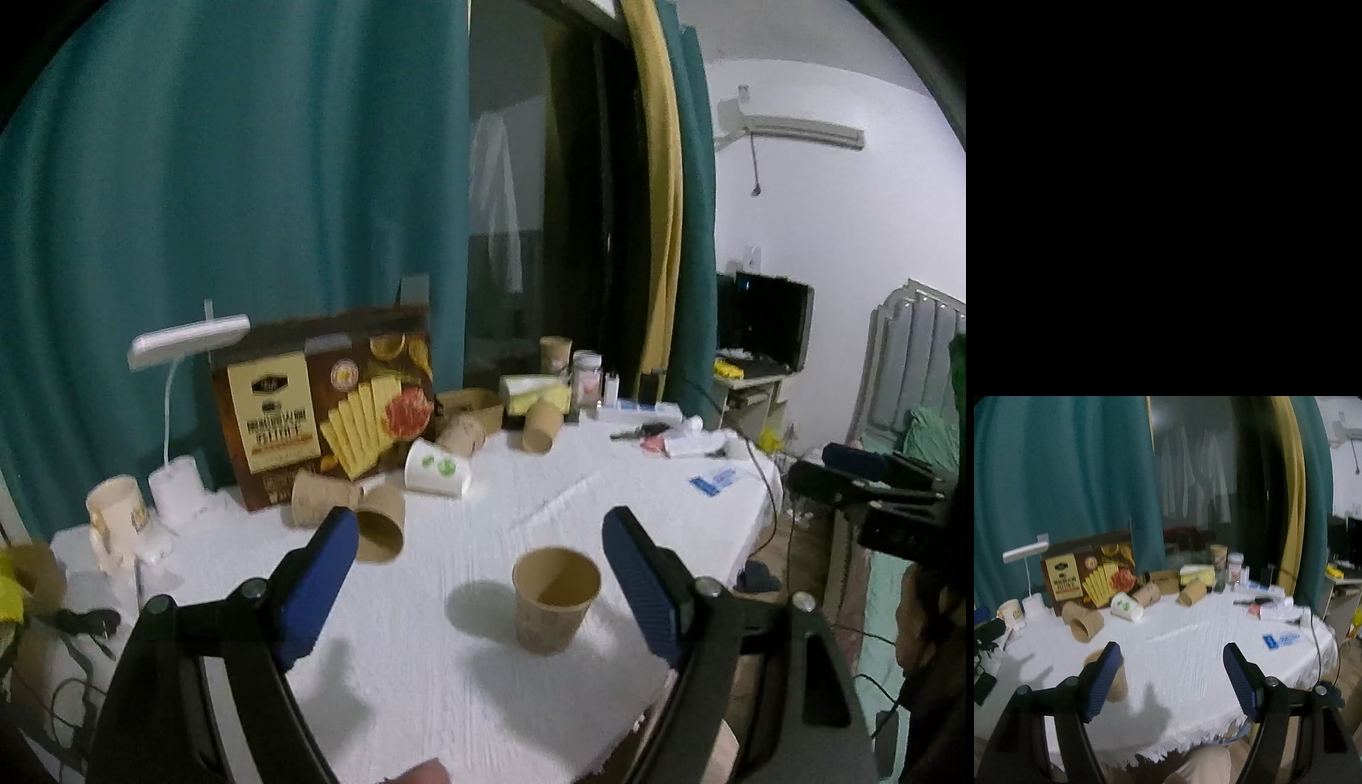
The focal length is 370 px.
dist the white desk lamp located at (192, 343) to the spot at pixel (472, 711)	17 in
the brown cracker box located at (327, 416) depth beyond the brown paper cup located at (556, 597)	7 in
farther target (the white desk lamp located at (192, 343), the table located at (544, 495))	the table
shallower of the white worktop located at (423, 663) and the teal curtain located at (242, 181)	the white worktop
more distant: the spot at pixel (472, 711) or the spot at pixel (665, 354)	the spot at pixel (665, 354)
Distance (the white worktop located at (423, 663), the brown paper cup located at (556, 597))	5 in
